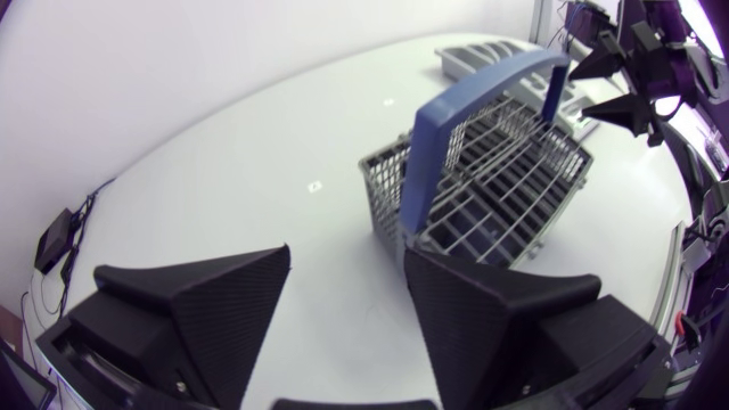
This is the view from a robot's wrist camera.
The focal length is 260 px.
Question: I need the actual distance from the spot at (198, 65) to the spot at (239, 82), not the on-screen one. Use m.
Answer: 0.117 metres

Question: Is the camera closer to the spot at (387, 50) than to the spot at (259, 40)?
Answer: no

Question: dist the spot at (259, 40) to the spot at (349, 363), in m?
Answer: 0.640 metres

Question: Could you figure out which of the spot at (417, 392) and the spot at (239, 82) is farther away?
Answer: the spot at (239, 82)

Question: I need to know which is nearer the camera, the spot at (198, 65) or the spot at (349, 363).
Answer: the spot at (349, 363)

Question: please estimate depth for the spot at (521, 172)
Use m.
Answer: 0.194 metres

